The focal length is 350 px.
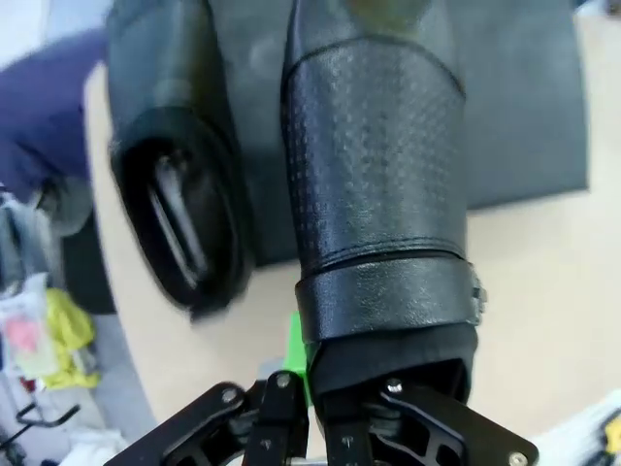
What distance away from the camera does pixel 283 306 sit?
0.355 m

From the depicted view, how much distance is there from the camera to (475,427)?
3.00 inches

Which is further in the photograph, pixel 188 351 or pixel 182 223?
pixel 188 351

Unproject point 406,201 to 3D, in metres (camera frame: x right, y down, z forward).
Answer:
(0.029, -0.012, 0.108)

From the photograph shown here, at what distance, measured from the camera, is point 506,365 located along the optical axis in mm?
367

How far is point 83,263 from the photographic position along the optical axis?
847mm

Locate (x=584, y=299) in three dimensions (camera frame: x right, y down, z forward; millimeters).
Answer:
(363, 81, 366)

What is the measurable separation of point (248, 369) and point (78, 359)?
124.8 cm

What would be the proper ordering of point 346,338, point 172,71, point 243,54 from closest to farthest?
point 346,338 → point 172,71 → point 243,54

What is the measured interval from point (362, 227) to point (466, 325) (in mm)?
46

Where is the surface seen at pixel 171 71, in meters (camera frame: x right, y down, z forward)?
(-0.080, -0.095, 0.174)

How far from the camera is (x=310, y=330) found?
0.110 metres

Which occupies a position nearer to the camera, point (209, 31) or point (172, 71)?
point (172, 71)

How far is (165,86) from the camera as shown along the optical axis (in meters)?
0.170

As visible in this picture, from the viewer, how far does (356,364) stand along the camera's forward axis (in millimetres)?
100

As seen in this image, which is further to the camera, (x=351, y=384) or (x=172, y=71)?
(x=172, y=71)

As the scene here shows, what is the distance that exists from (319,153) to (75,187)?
0.965 m

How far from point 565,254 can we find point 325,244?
39.9cm

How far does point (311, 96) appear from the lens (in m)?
0.118

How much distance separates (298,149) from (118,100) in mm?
153

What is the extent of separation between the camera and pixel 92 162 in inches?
13.45

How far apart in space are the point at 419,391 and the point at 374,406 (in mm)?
14

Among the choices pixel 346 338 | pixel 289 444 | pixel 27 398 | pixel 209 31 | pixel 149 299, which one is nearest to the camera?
pixel 289 444
